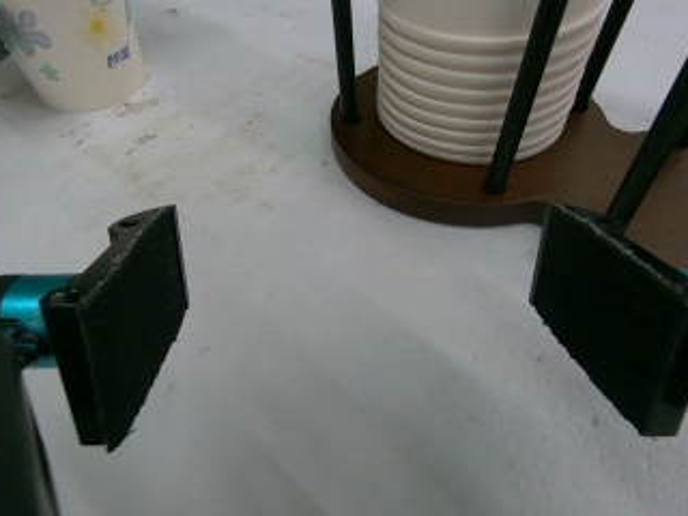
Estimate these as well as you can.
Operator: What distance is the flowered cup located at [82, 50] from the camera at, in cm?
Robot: 20.0 centimetres
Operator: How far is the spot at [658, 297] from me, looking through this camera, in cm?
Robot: 6.9 centimetres
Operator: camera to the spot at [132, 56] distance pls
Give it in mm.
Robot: 220 millimetres
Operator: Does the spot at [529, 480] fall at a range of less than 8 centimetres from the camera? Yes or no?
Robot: No
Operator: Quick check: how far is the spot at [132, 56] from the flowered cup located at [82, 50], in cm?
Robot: 2.5 centimetres
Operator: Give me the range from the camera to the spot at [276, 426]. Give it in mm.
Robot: 120 millimetres
